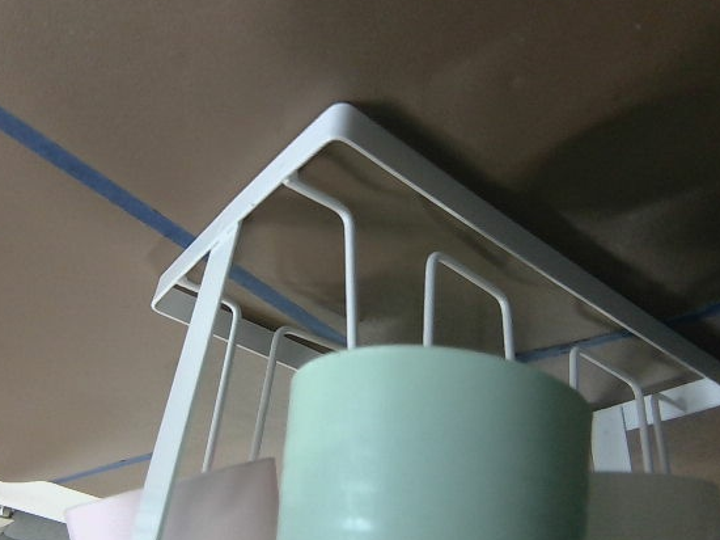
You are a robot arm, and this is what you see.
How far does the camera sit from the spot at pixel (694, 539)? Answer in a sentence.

From the look of it, the spot at pixel (694, 539) is 16.2 cm from the camera.

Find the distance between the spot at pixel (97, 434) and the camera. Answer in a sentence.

Along the camera's viewing axis, the spot at pixel (97, 434) is 42.7 cm out.

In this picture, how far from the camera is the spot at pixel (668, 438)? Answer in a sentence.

The scene depth at the spot at pixel (668, 438) is 35.2 cm.

